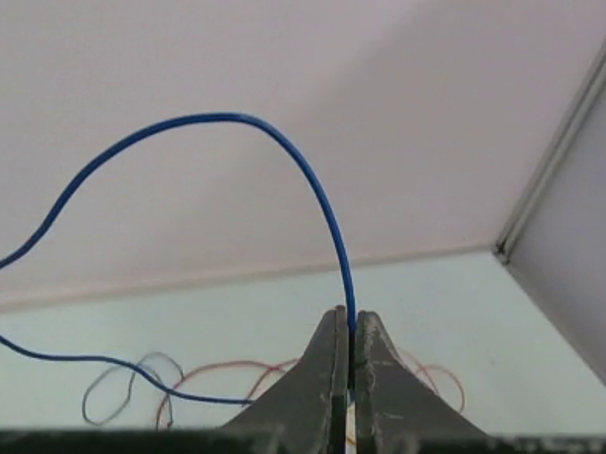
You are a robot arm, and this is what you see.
- What is the depth value of the spot at pixel 351,14? Roughly is fine. Don't use digits.
- Seventy-four centimetres
- From where the camera is, is the spot at pixel 413,337 the more distant one compared to the spot at pixel 98,347? True or false?
- True
- Tell me how far into the scene the spot at pixel 591,101 sits, measured from the camera. Roughly is fine. Don't use digits.
- Ninety-nine centimetres
- Relative to the camera, is the spot at pixel 456,374 farther off than the spot at pixel 144,397? True or false?
- True
- Estimate how far the spot at pixel 144,397 lies from the spot at pixel 456,374 in the physical scene. Roughly is fine. Don't use digits.
- Forty-four centimetres
- How far from the camera would you say the spot at pixel 272,268 is? Roughly is fine. Don't use digits.
- Ninety-seven centimetres
